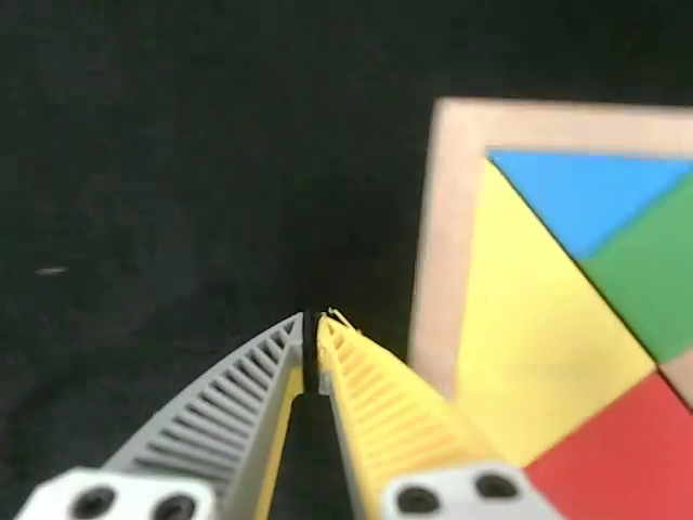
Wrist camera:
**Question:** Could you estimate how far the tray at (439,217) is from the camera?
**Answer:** The tray at (439,217) sits about 11.8 centimeters away.

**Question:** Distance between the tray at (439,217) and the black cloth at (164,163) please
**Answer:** Best guess: 6.6 centimeters.

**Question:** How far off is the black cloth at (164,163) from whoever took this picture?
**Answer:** The black cloth at (164,163) sits about 11.4 centimeters away.

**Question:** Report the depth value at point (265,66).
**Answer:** Depth: 11.1 centimeters.

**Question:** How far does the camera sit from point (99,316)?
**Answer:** I'd estimate 12.1 centimeters.

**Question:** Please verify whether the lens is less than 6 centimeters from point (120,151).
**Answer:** no

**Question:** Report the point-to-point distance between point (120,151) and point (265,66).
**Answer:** My estimate is 3.8 centimeters.

